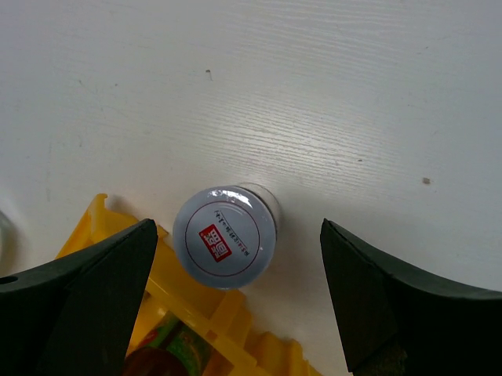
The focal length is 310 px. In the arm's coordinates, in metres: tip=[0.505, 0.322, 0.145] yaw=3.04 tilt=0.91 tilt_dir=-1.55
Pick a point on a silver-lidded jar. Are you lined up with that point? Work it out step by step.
Silver-lidded jar: pixel (225, 227)
Spot straight below the gripper: (247, 222)
Error right in the image ≈ -0.014 m
Error up in the image ≈ -0.004 m
Image right, in the arm's axes = (cos(yaw), sin(yaw)) = (cos(3.04), sin(3.04)) = (-0.995, 0.101)
Image up, in the arm's axes = (-sin(yaw), cos(yaw)) = (-0.101, -0.995)
Move = error right · image right + error up · image up = -0.014 · (-0.995, 0.101) + (-0.004) · (-0.101, -0.995) = (0.014, 0.003) m
New position = tip + move = (0.505, 0.322) + (0.014, 0.003) = (0.519, 0.325) m
Length of the move = √(0.014² + 0.003²) = 0.014 m
Lined up (within 0.02 m)? 0.014 < 0.02, so yes
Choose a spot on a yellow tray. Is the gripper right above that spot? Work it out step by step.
Yellow tray: pixel (216, 313)
Spot straight below the gripper: (247, 222)
Error right in the image ≈ -0.028 m
Error up in the image ≈ -0.069 m
Image right, in the arm's axes = (cos(yaw), sin(yaw)) = (cos(3.04), sin(3.04)) = (-0.995, 0.101)
Image up, in the arm's axes = (-sin(yaw), cos(yaw)) = (-0.101, -0.995)
Move = error right · image right + error up · image up = -0.028 · (-0.995, 0.101) + (-0.069) · (-0.101, -0.995) = (0.035, 0.066) m
New position = tip + move = (0.505, 0.322) + (0.035, 0.066) = (0.540, 0.388) m
Length of the move = √(0.035² + 0.066²) = 0.075 m
Lined up (within 0.02 m)? 0.075 ≥ 0.02, so no
